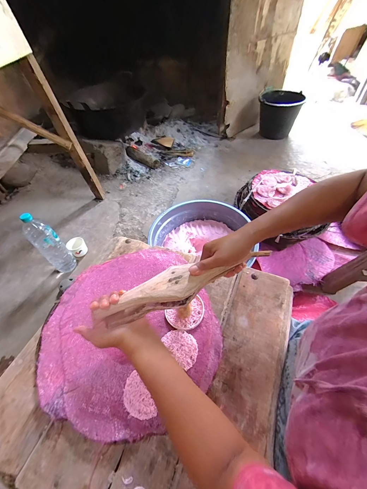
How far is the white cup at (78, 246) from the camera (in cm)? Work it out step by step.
Edge pixels: (70, 239), (85, 255)
True size ~ 10.2 cm
Size in pixels = sqrt((85 - 70)**2 + (255 - 239)**2) = 22 px
Focal length ~ 210 px
Distance from the camera = focal length * true size / size in pixels = 210 * 10.2 / 22 = 97.4 cm
